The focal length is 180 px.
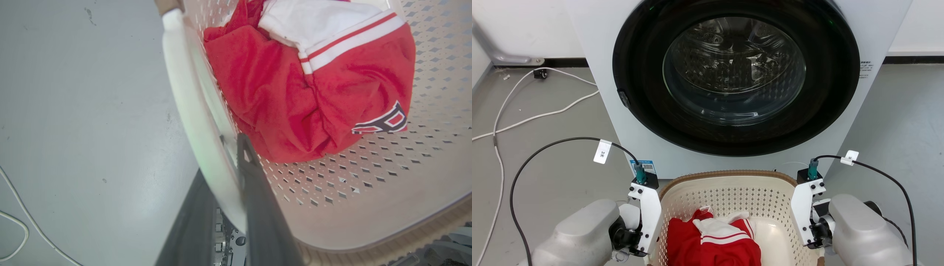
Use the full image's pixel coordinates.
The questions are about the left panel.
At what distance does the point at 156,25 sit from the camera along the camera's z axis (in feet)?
1.21

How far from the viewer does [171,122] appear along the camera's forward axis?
0.42 meters

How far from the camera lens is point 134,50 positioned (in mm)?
389

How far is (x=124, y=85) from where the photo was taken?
1.330ft

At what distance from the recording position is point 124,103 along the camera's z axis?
1.353ft

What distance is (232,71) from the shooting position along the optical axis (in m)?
0.17

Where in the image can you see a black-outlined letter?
[383, 121]

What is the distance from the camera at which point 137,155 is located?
16.99 inches
